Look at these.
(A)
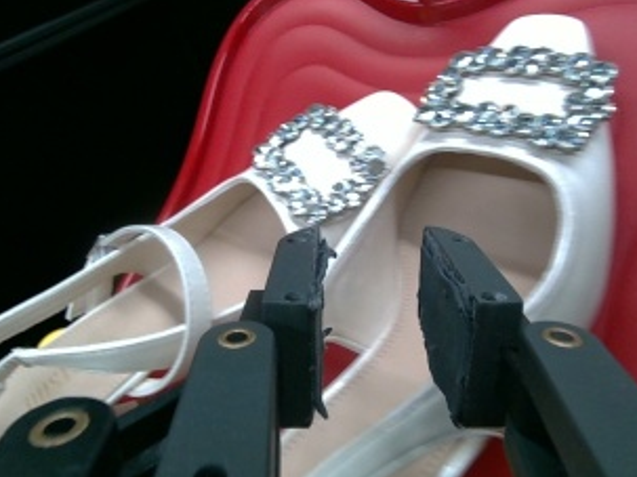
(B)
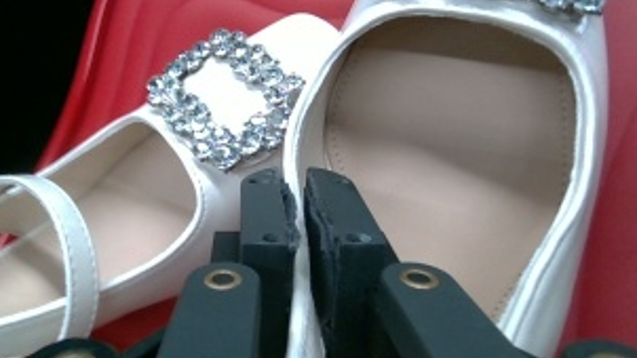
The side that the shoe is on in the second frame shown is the left.
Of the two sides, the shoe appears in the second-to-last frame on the right.
